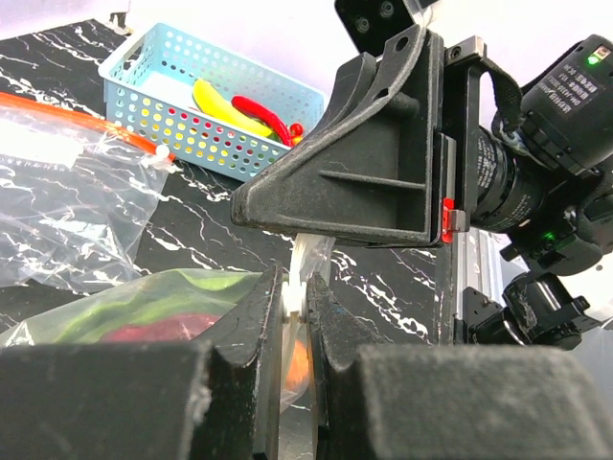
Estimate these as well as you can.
Please compute the straight-line distance between pixel <592, 297> and pixel <82, 16>. Give it in millimeters. No need to be exact.
My estimate is 832mm.
I'm trying to tell which is farther from the camera, pixel <529, 178> or pixel <394, 231>.
Pixel <529, 178> lies farther out.
Distance between pixel <394, 231> and pixel <440, 89> please
Give it in millimeters. No need to be exact.
Around 71mm, point to point.
What's the range from the camera to pixel <201, 285>? Give it in millimeters. No need to be exact.
Looks like 387mm.
I want to know how far pixel <447, 341> is from the camera. Give it in millimeters. No need to be exact.
Its depth is about 492mm.
What's the distance to pixel <440, 89> from the camera position? Give it in millimeters. No need to be exact.
It's about 169mm away.
